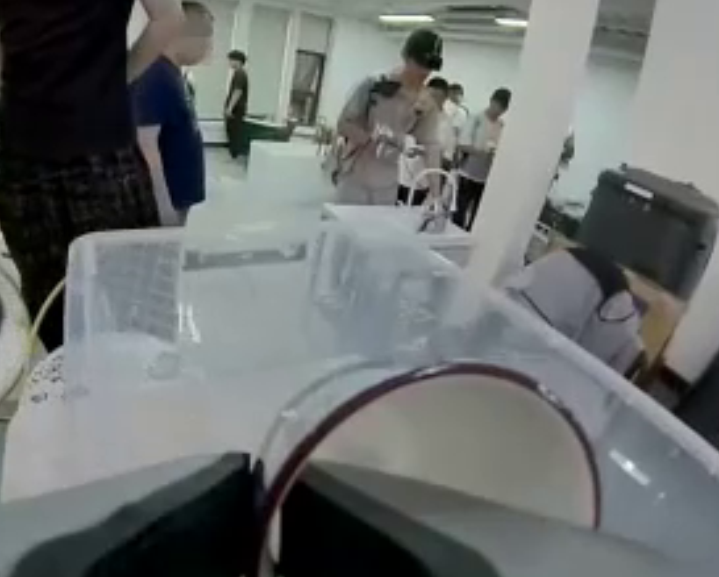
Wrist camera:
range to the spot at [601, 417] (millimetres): 368
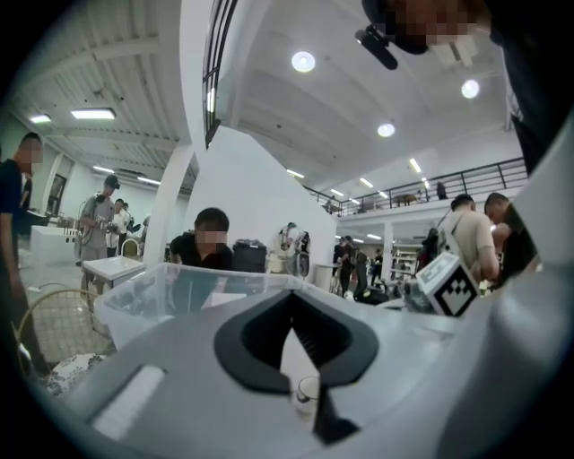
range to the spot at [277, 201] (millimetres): 3408
